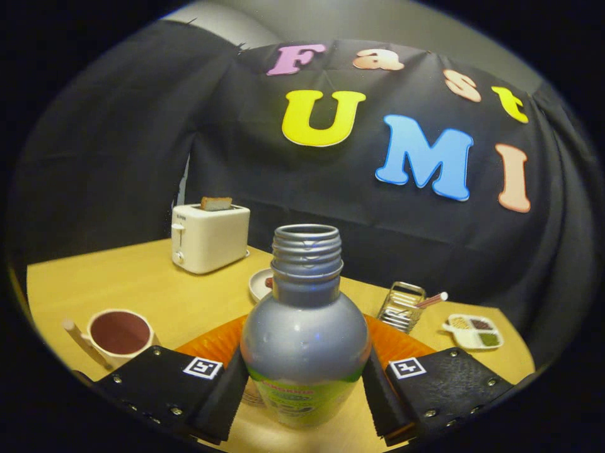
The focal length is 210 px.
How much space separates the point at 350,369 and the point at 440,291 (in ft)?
2.183

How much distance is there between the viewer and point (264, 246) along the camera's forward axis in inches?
29.97

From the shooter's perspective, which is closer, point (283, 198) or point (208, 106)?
point (283, 198)

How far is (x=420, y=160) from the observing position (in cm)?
55.7

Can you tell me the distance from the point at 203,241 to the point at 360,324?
0.410 metres

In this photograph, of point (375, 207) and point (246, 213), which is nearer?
point (246, 213)

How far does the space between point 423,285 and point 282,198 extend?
59.5 centimetres

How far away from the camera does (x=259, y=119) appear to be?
756 mm

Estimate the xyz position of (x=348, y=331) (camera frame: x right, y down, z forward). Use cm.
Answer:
(2.0, 5.3, 7.9)

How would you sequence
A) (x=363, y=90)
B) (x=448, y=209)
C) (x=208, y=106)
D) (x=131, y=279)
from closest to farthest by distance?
1. (x=131, y=279)
2. (x=448, y=209)
3. (x=363, y=90)
4. (x=208, y=106)

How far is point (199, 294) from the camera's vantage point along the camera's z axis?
33.5cm

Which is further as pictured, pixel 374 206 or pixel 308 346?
pixel 374 206

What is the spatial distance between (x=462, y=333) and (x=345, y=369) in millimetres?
422

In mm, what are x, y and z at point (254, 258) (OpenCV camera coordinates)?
(-135, 102, 566)

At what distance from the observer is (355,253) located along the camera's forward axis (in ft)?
2.105

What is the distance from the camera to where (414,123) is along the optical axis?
0.549 metres

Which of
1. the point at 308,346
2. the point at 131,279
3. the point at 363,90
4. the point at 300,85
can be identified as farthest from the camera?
the point at 300,85

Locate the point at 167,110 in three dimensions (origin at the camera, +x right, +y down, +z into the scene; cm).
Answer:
(-68.3, -69.0, 71.4)

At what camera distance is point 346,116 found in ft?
2.075

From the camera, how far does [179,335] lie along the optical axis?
0.214m

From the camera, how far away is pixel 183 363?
0.193ft

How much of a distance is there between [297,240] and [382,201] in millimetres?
591

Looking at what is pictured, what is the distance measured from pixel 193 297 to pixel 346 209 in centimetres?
51.8
